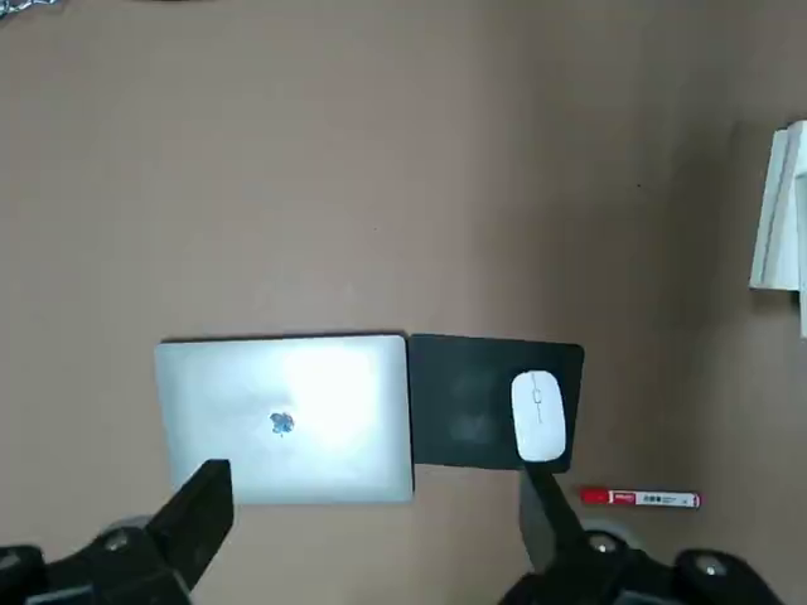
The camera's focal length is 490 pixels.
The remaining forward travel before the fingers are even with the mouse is 399 mm.
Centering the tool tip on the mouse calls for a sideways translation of 155 mm to the right.
